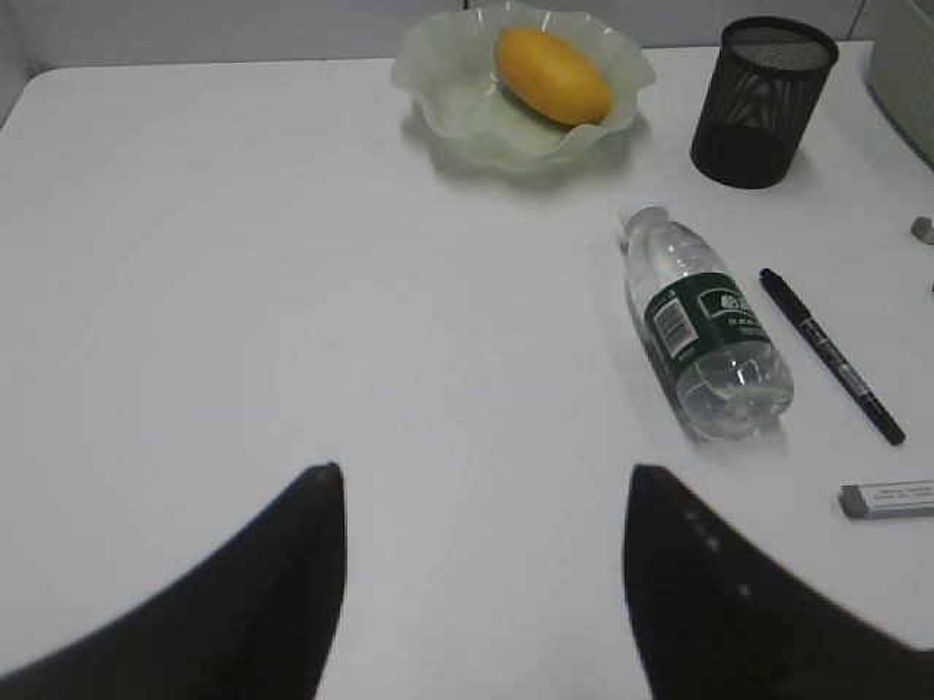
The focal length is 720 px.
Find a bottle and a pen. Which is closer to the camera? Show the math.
Bottle: pixel (731, 378), depth ≈ 38.4 cm
Pen: pixel (793, 306), depth ≈ 47.4 cm
Compare the depths: 38.4 < 47.4
Closer to the camera: bottle
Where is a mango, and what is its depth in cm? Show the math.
Pixel: (543, 69)
Edge pixels: (525, 103), (576, 51)
Size in pixels = √((576 − 525)² + (103 − 51)²) = 73 px
Actual size ≈ 5.9 cm
Distance = focal length × actual size ÷ size in pixels = 720 × 5.9 ÷ 73 = 58.2 cm
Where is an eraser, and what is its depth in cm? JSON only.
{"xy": [902, 499], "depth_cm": 38.3}
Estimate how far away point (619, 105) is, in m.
0.584
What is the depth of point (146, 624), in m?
0.073
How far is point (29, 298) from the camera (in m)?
0.468
